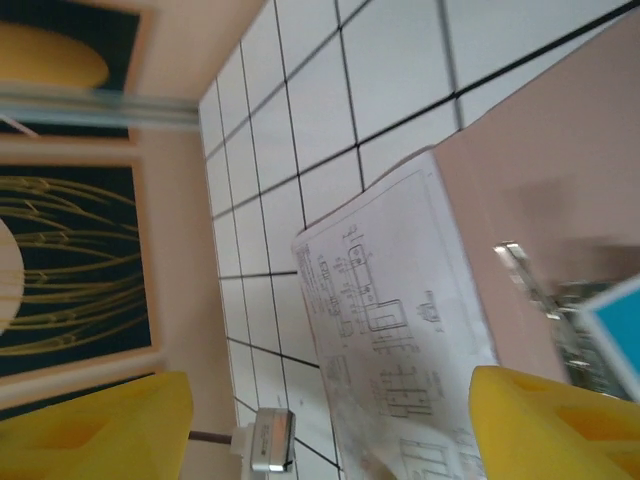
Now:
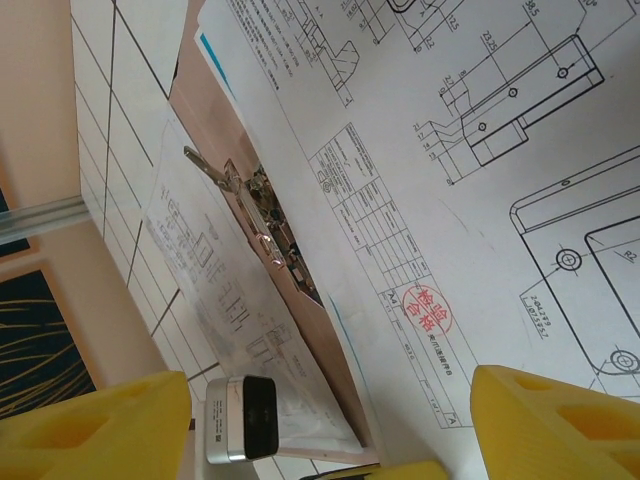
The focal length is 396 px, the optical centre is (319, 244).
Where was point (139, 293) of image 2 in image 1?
[229, 235]
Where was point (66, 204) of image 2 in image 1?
[180, 106]
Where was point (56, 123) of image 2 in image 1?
[222, 26]
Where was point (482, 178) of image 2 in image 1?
out of view
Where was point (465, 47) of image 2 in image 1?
out of view
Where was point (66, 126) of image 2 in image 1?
[229, 32]
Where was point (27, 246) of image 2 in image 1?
[126, 137]
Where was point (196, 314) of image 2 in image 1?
[317, 309]
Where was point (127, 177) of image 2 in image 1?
[296, 128]
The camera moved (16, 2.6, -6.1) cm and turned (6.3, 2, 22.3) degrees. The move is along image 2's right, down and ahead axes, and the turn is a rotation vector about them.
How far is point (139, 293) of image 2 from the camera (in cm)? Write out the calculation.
Match in image 1: (229, 235)
Lens distortion: small
With the camera's turn undone = (229, 235) rotated by (-6.3, -2, -22.3) degrees = (226, 316)
Shift in x = 226 − 139 = 87 px
Pixels from centre = 226 − 319 = -93 px
Depth = (focal length × move right − pixels from centre × move ahead) / shift = (396 × 16 − (-93) × (-6.1)) / 87 = (6336 − 567.3) / 87 = 5768.7 / 87 = 66.3 cm
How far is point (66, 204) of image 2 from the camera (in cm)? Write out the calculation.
Match in image 1: (180, 106)
Lens distortion: small
With the camera's turn undone = (180, 106) rotated by (-6.3, -2, -22.3) degrees = (135, 215)
Shift in x = 135 − 66 = 69 px
Pixels from centre = 135 − 319 = -184 px
Depth = (focal length × move right − pixels from centre × move ahead) / shift = (396 × 16 − (-184) × (-6.1)) / 69 = (6336 − 1122.4) / 69 = 5213.6 / 69 = 75.6 cm
